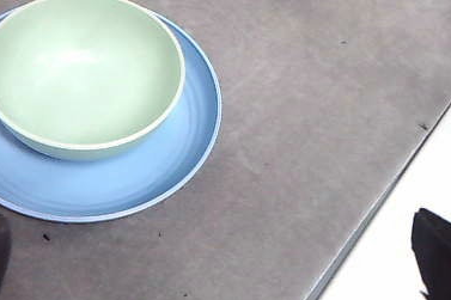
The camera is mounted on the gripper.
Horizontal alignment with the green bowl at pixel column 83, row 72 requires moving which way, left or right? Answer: left
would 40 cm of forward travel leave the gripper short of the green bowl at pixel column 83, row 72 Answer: no
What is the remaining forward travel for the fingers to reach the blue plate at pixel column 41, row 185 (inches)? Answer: 8.9 in
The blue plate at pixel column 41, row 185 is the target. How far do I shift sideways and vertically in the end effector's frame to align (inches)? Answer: 4.7 in left / 4.7 in down
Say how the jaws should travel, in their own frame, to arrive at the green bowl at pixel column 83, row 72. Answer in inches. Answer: 4.2 in left / 2.5 in down / 12.3 in forward
